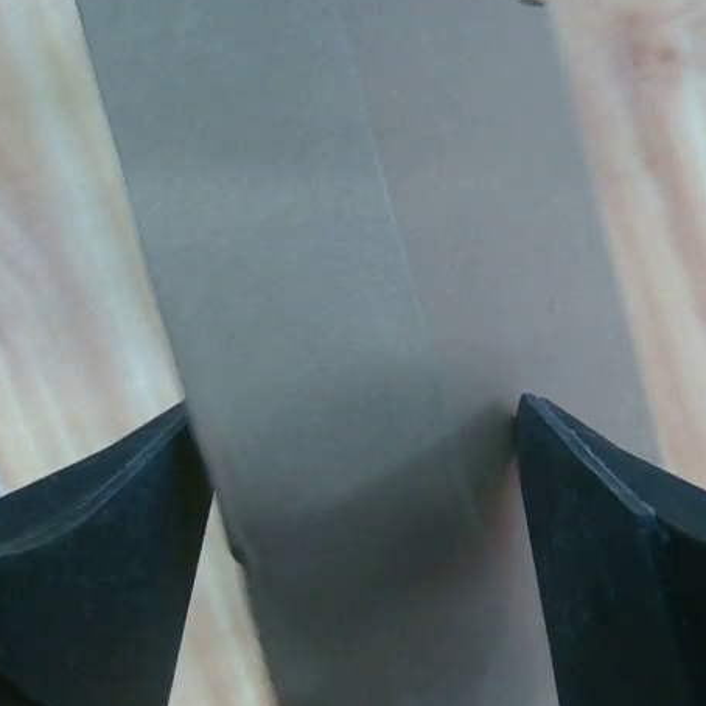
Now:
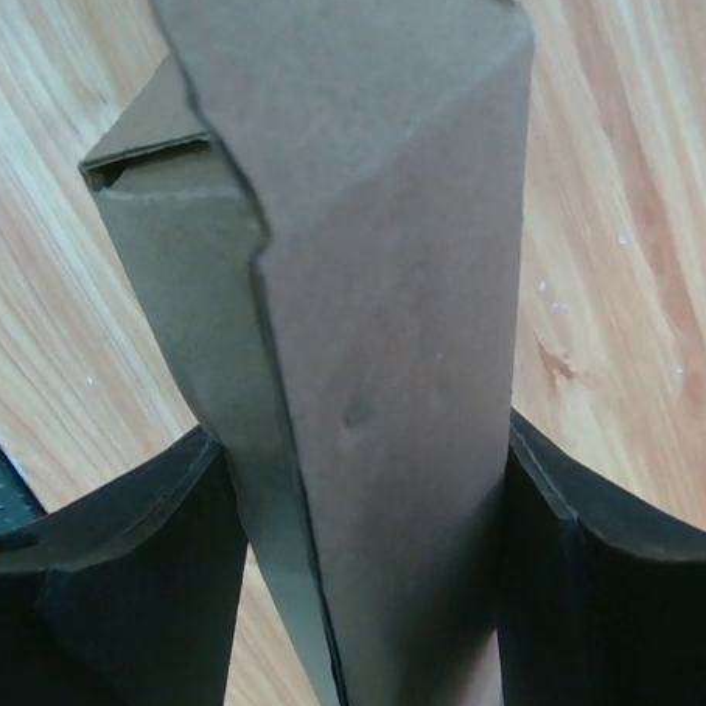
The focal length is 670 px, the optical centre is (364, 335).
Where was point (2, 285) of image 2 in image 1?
[65, 401]
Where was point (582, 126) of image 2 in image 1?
[673, 308]
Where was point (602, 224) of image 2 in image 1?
[692, 412]
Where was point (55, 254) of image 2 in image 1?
[123, 376]
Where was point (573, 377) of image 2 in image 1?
hidden
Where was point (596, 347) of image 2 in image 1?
hidden
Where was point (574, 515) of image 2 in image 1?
on the gripper
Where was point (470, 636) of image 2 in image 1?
moved
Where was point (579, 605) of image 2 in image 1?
on the gripper
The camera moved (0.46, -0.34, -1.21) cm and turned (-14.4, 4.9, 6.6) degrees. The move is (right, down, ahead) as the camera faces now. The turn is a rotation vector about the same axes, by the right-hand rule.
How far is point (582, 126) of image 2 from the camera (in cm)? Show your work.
In image 1: (673, 308)
Lens distortion: small
Corrected for the turn = (673, 308) rotated by (14.4, -4.9, -6.6) degrees = (604, 105)
Parallax in x = 604 - 582 = 22 px
Pixels from centre = 604 - 364 = 240 px
Depth = (focal length · move right - pixels from centre · move ahead) / parallax = (670 · 0.46 - 240 · (-1.21)) / 22 = (308.2 - (-290.4)) / 22 = 598.6 / 22 = 27.2 cm
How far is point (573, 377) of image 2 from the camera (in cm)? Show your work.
In image 1: hidden, so can't triangulate
Depth ≈ 28.8 cm
